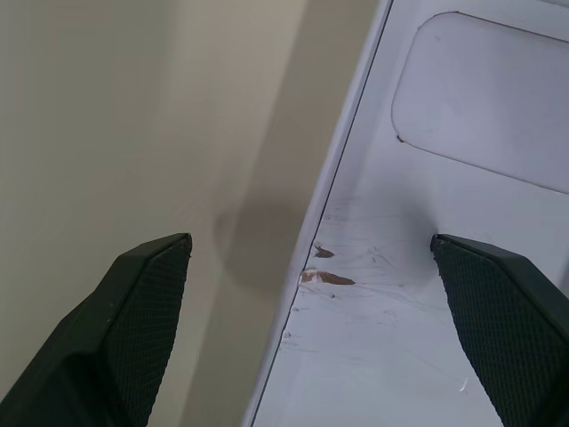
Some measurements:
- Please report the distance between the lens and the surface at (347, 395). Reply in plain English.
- The z-distance from the camera to the surface at (347, 395) is 10.5 cm.
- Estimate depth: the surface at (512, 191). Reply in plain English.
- In camera coordinates, the surface at (512, 191) has a depth of 10.2 cm.
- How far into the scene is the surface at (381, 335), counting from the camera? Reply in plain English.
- The camera is separated from the surface at (381, 335) by 10.4 cm.
